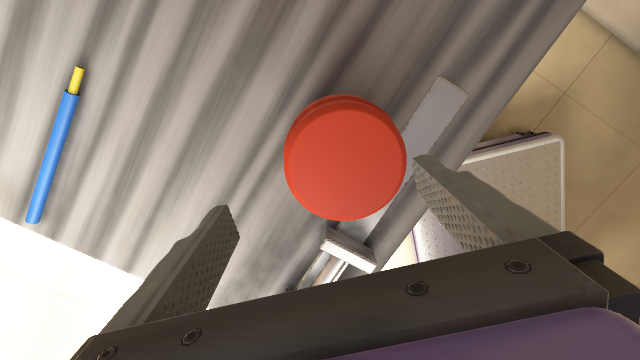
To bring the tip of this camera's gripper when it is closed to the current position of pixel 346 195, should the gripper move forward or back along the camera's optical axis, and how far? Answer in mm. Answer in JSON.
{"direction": "forward", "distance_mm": 85}

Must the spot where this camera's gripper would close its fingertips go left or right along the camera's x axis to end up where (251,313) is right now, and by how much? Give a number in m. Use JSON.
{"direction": "left", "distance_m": 0.017}

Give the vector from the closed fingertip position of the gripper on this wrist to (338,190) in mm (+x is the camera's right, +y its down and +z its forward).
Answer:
(15, -2, 83)

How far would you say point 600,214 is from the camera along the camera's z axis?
1290 millimetres

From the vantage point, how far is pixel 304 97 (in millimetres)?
350

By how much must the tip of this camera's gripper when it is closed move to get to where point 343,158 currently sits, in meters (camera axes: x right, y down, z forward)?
(0.018, -0.030, 0.074)

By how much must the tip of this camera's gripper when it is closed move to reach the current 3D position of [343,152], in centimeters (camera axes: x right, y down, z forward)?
(1.8, -3.4, 7.2)

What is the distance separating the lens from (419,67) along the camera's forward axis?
34.0 centimetres

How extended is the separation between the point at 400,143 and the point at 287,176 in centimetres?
9.9

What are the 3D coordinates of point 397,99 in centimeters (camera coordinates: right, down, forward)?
(8.8, -9.1, 35.1)

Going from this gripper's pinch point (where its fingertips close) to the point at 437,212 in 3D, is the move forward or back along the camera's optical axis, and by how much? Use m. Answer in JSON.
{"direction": "back", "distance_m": 0.037}

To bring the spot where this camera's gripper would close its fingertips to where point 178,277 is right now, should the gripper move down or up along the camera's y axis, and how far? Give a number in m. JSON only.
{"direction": "down", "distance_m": 0.026}

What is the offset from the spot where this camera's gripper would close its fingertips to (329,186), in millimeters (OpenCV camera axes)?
(7, -6, 82)

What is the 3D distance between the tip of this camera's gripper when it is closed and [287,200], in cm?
21.0

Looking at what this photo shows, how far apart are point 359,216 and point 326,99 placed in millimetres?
108

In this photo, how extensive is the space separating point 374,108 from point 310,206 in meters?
0.100

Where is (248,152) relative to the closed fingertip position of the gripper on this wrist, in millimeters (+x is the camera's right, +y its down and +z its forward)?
(-87, -44, 185)

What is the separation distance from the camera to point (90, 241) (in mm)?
409

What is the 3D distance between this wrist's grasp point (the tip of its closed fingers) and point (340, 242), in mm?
202

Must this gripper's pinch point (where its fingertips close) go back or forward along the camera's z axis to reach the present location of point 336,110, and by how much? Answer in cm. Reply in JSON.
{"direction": "forward", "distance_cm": 6.1}
